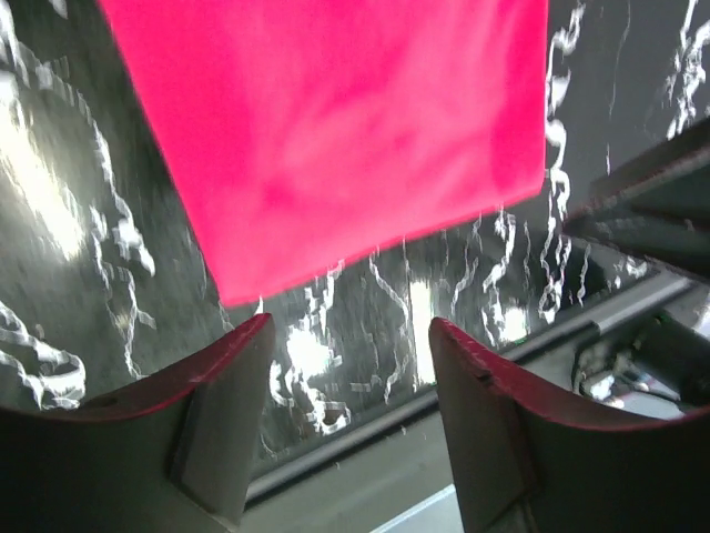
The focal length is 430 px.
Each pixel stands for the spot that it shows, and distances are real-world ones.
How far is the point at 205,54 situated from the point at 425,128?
114mm

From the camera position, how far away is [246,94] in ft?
0.62

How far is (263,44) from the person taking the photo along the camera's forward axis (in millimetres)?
184

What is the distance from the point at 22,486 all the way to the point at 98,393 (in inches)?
8.78

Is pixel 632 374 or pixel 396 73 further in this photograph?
pixel 632 374

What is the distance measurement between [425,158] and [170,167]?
0.13 meters

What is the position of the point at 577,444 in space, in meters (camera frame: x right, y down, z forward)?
(0.026, 0.021, 0.051)

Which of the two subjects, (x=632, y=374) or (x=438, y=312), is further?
(x=632, y=374)

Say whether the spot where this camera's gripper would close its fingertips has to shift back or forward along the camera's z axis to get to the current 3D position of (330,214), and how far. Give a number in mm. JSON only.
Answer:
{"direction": "forward", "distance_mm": 79}

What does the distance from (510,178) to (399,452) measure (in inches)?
9.79

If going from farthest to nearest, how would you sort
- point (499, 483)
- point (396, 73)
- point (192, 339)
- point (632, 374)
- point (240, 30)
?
1. point (632, 374)
2. point (192, 339)
3. point (396, 73)
4. point (240, 30)
5. point (499, 483)

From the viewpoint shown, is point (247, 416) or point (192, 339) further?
point (192, 339)

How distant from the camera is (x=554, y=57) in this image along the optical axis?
260 millimetres

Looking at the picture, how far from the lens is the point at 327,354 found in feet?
0.95

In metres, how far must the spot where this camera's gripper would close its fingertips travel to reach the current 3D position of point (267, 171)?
0.10

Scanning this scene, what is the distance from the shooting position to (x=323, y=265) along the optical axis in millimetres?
241

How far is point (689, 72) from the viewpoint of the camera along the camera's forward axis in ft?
1.04

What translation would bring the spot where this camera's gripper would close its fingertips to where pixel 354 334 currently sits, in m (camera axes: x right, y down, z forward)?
(0.000, 0.024, 0.144)

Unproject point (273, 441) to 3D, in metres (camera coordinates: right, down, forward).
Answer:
(-0.059, 0.121, 0.306)

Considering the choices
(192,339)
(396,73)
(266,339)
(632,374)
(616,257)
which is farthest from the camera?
(632,374)

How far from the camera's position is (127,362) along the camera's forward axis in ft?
0.76

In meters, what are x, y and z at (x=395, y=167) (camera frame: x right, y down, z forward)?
(0.021, -0.056, 0.233)

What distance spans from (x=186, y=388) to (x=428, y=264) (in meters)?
0.23

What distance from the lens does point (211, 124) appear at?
18.9 centimetres

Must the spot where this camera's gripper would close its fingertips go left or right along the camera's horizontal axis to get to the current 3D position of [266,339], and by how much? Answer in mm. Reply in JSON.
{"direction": "left", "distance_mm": 26}

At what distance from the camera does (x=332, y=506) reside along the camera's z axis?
36.9cm

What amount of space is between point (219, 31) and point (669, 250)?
225mm
